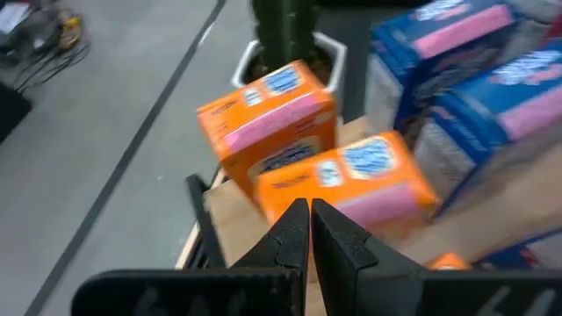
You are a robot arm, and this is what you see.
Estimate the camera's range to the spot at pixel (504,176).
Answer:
about 0.18 m
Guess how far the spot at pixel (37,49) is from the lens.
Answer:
about 2.21 m
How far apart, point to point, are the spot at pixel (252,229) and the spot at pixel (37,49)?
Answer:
about 2.88 m
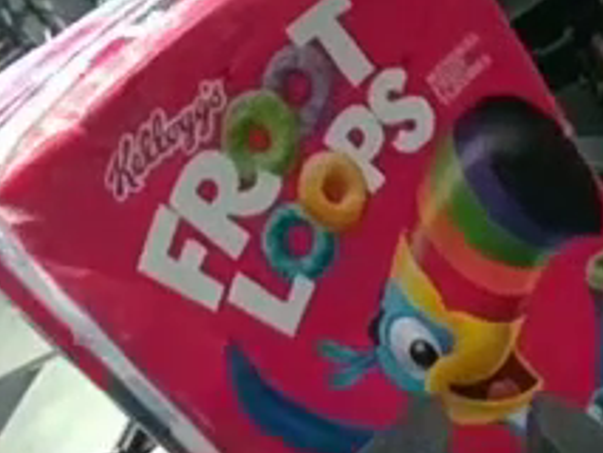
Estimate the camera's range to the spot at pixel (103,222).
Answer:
about 0.12 m
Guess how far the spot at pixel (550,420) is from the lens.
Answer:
about 0.09 m
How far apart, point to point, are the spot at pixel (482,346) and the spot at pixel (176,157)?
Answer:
about 0.05 m
